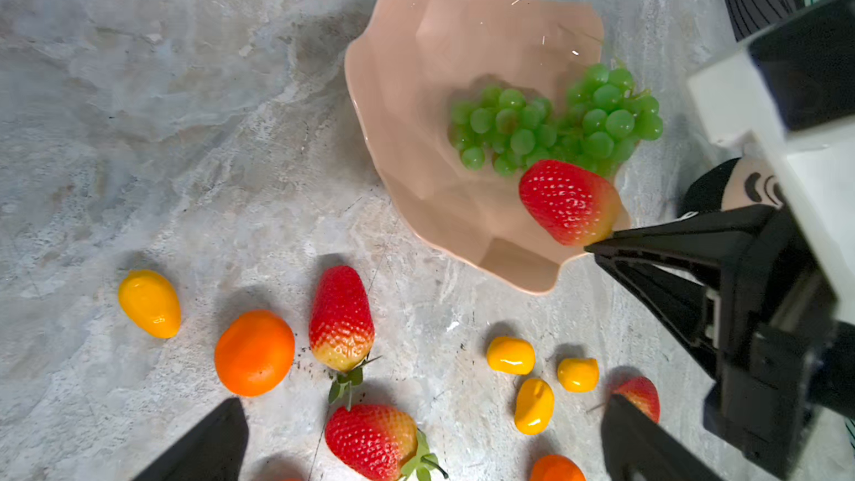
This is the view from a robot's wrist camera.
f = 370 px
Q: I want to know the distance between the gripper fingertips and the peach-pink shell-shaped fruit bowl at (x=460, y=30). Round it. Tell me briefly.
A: My estimate: 12 inches.
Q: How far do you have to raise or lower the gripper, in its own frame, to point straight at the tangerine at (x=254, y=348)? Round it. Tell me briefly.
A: Shift 3 inches down.
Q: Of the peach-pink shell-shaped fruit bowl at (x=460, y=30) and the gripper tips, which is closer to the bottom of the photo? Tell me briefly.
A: The gripper tips are closer to the bottom edge than the peach-pink shell-shaped fruit bowl at (x=460, y=30).
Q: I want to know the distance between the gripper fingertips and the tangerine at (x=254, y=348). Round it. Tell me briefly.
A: My estimate: 6 inches.
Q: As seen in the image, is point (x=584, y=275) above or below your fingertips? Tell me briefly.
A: Point (x=584, y=275) appears above the fingertips in the image.
